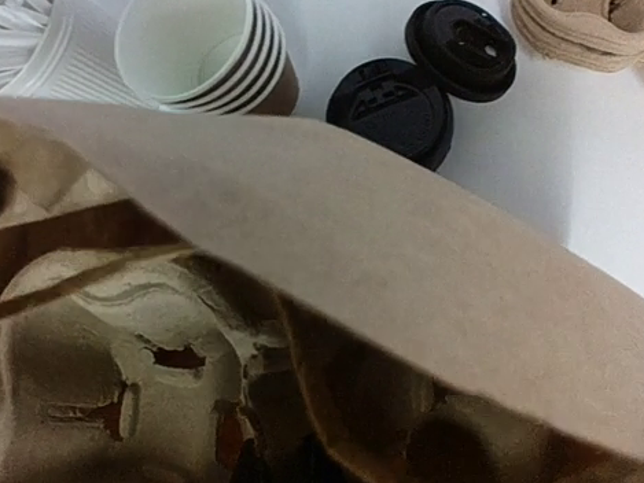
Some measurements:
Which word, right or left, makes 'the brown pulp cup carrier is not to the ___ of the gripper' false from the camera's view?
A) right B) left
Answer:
A
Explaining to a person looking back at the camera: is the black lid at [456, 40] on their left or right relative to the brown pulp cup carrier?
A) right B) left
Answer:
A
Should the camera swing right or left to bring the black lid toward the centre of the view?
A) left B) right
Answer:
B
